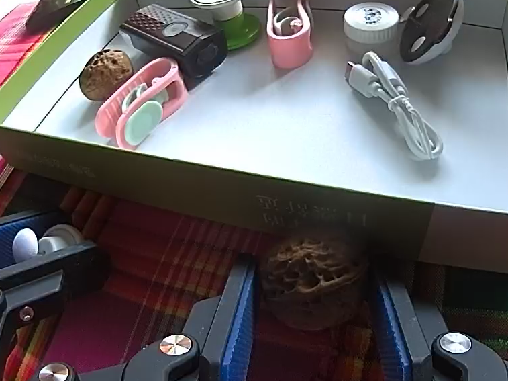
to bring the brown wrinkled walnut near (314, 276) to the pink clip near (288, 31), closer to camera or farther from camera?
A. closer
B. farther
B
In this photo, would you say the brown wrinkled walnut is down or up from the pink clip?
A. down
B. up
A
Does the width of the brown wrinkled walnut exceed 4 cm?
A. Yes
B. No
B
